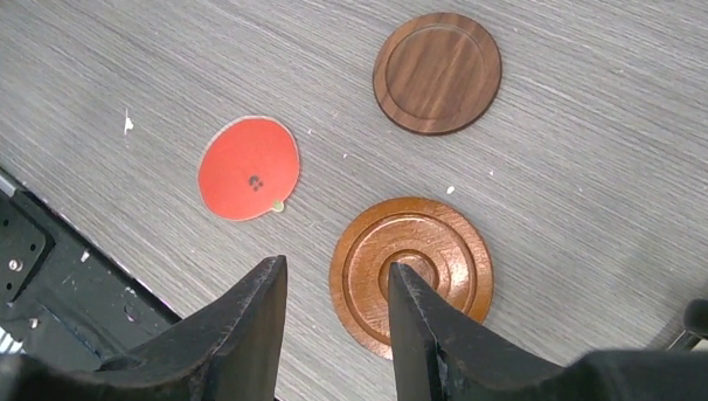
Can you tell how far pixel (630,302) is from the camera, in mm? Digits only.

309

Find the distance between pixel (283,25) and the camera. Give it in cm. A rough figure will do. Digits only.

40

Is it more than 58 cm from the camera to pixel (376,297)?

No

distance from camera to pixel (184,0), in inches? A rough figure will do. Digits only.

17

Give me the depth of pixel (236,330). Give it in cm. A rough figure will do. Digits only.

9

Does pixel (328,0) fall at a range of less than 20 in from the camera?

Yes

